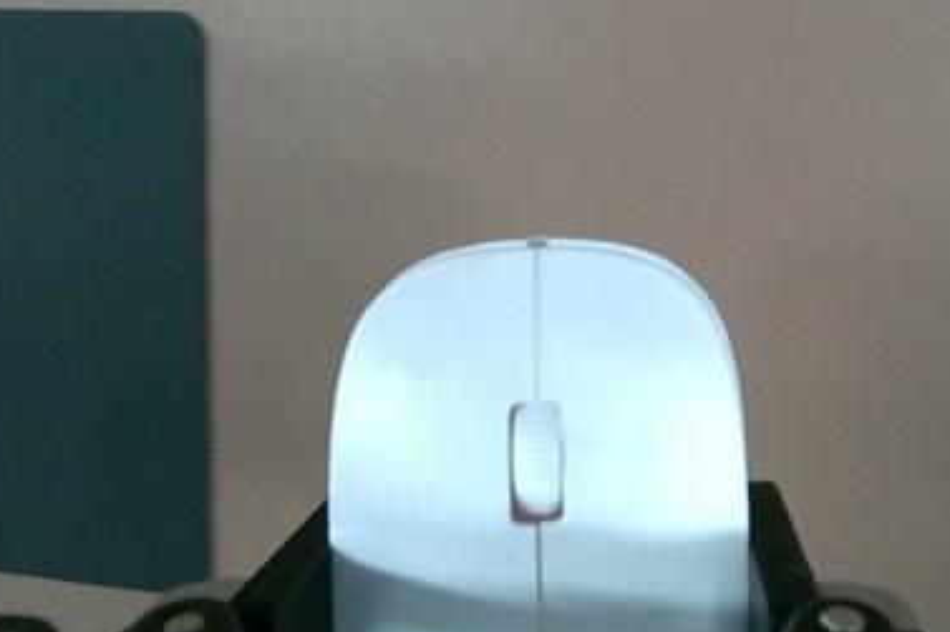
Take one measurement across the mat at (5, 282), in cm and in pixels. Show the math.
Actual size ≈ 20.6 cm
Endpoints: (2, 11), (10, 572)
Size in pixels = √((10 - 2)² + (572 - 11)²) = 561 px
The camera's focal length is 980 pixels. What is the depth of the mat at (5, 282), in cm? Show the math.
Distance = focal length × actual size / size in pixels = 980 × 20.6 / 561 = 36.0 cm
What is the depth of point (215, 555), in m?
0.346
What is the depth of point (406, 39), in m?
0.318
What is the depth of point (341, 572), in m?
0.135
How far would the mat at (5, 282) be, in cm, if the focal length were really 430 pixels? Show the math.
Distance = focal length × actual size / size in pixels = 430 × 20.6 / 561 = 15.8 cm
